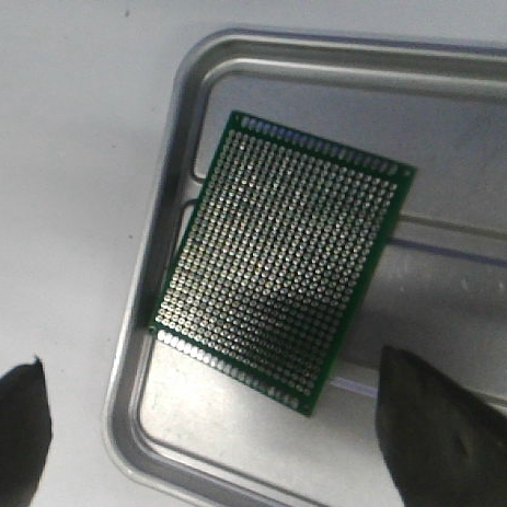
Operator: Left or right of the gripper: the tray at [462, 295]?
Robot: right
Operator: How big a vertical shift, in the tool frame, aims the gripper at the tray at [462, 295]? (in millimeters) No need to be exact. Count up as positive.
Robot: 9
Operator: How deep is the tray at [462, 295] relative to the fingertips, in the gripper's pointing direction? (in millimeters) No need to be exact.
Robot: 31
